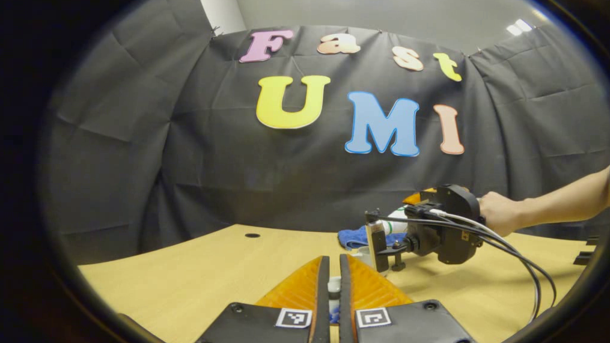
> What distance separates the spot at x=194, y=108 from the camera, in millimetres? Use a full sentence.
Measured from the camera, the spot at x=194, y=108 is 789 mm away.
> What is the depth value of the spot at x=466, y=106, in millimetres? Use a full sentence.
Along the camera's viewing axis, the spot at x=466, y=106 is 786 mm out.
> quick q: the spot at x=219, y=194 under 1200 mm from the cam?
Yes.
